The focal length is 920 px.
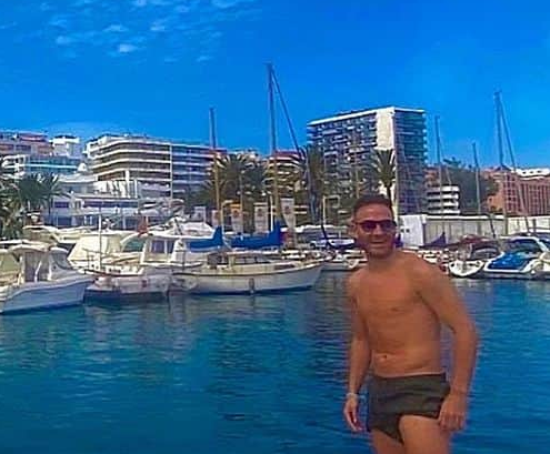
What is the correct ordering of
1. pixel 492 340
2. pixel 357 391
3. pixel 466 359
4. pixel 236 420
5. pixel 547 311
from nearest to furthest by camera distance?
pixel 466 359 → pixel 357 391 → pixel 236 420 → pixel 492 340 → pixel 547 311

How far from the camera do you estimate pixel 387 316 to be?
4428 mm

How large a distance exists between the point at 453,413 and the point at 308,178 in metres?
75.6

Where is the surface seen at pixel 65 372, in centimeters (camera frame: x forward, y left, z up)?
(2366, 510, -353)

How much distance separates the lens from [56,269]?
46137 mm

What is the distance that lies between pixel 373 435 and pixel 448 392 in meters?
0.56

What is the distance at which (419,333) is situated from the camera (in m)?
4.36

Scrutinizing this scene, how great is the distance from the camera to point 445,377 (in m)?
4.39

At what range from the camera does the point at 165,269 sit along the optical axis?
165 feet

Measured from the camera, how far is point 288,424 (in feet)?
51.6

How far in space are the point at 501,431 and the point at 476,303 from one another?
1153 inches

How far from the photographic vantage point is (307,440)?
1432 centimetres

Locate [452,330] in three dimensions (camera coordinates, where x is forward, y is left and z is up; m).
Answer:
(4.23, -0.82, -0.48)

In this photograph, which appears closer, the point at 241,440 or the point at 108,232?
the point at 241,440

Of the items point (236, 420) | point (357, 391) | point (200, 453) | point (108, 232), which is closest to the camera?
point (357, 391)

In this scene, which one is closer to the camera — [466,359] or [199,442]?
[466,359]

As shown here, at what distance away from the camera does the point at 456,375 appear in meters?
4.24

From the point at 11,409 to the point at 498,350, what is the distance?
12809 millimetres

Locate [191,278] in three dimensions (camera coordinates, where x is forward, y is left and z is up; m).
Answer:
(51.30, 4.47, -2.74)

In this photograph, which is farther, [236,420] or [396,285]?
[236,420]

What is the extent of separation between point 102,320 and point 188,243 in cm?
1924

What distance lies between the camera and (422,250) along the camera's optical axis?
70.9m

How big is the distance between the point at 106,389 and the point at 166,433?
18.5ft
